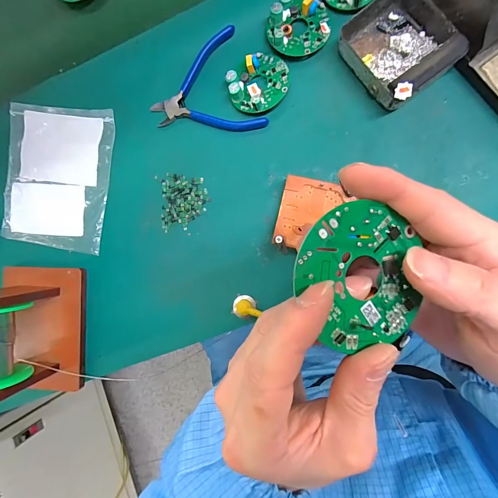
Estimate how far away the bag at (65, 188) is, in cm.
34.8
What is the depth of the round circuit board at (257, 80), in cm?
30.8
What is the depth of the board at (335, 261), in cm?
12.9
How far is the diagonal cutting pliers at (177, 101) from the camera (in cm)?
32.0
